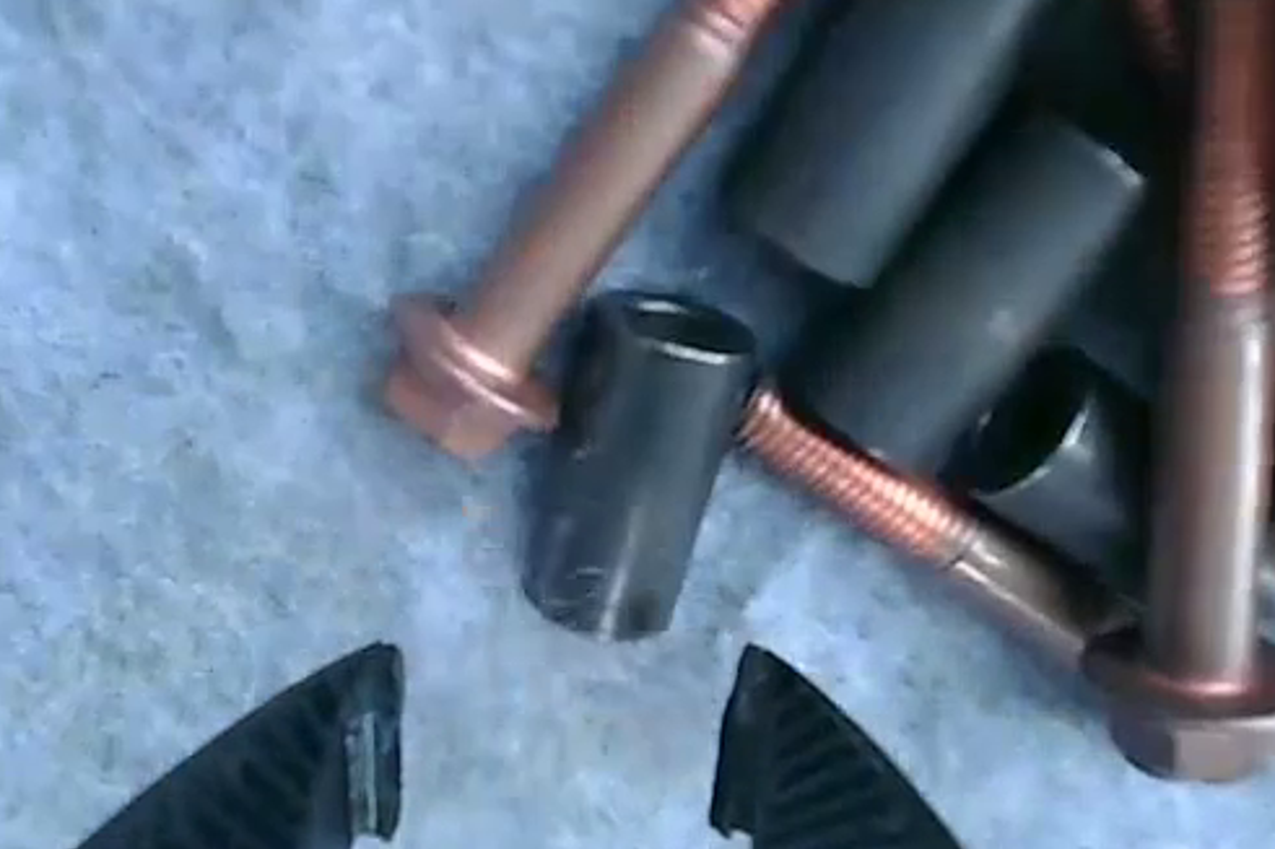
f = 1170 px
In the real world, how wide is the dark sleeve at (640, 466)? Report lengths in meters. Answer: 0.02 m
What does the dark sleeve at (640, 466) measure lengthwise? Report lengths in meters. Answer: 0.04 m
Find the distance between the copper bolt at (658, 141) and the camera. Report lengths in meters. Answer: 0.11 m
